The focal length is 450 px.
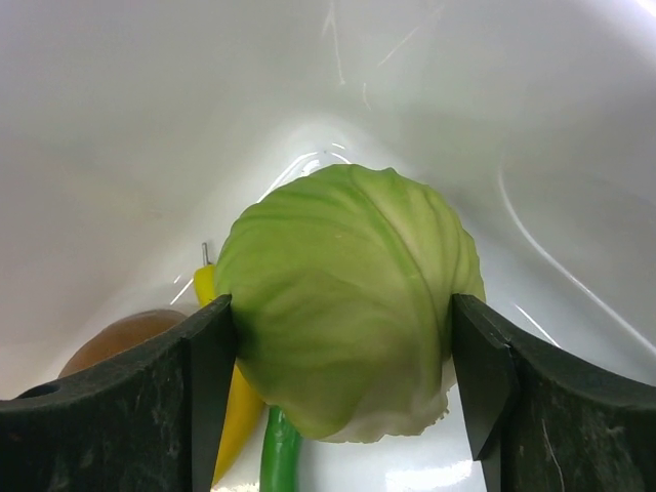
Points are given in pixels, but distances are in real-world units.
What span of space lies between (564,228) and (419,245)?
0.06 metres

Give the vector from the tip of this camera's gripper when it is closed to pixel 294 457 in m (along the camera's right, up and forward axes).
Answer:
(-0.021, -0.071, 0.042)

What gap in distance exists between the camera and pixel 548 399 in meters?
0.07

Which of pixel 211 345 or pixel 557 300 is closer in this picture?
pixel 211 345

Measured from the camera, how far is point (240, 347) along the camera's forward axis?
0.464 feet

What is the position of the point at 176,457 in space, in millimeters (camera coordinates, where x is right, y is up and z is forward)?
(-32, -46, 98)

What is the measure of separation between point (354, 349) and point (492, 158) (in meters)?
0.08

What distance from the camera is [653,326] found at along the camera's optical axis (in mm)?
158

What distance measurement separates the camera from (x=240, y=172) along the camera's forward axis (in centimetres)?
19.8

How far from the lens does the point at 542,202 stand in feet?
0.48

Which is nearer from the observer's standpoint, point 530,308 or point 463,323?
point 463,323

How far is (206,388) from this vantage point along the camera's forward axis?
115mm

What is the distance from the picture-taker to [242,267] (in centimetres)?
13.7

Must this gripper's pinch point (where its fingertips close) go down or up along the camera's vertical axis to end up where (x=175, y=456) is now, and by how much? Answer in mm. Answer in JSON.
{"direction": "down", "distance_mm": 26}

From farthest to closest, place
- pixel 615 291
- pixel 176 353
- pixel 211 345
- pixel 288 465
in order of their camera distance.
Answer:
pixel 288 465, pixel 615 291, pixel 211 345, pixel 176 353

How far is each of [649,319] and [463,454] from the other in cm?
10.3

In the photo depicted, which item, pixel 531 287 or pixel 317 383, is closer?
pixel 317 383

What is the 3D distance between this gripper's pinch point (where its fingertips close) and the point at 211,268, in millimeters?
78

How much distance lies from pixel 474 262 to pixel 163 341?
3.83 inches

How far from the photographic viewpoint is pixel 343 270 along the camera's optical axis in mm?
126

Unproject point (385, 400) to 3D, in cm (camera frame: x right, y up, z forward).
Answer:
(1.7, -4.5, 12.8)

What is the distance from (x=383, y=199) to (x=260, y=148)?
83mm

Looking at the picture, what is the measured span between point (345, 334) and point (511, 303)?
0.11 m

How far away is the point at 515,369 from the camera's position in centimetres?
8.6

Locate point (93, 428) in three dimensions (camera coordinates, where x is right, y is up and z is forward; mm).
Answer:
(-35, -27, 69)

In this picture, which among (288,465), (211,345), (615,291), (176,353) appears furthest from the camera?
(288,465)

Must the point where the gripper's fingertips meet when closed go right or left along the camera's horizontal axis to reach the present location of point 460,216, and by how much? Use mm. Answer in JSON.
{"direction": "right", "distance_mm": 53}
